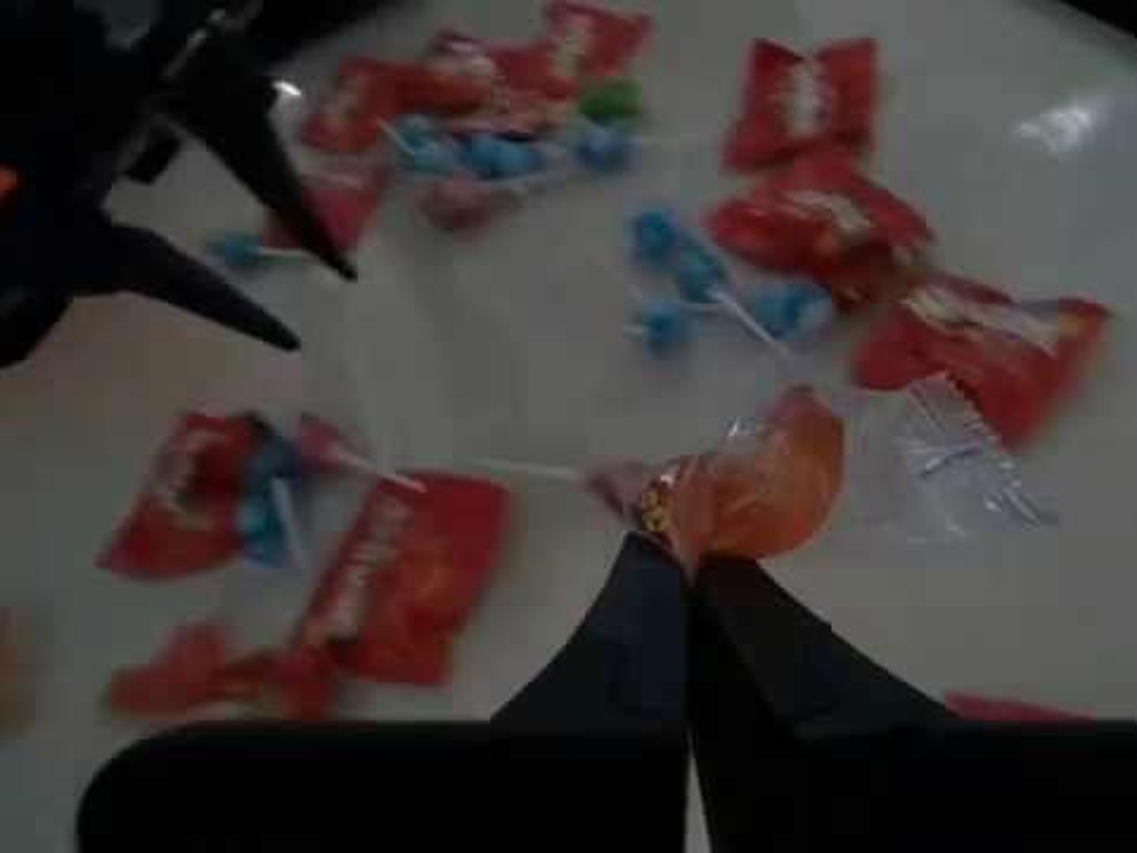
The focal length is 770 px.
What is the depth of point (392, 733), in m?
0.035
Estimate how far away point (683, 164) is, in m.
0.399
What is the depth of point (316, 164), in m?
0.487
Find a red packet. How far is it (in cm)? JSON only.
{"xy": [806, 93], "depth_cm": 38.3}
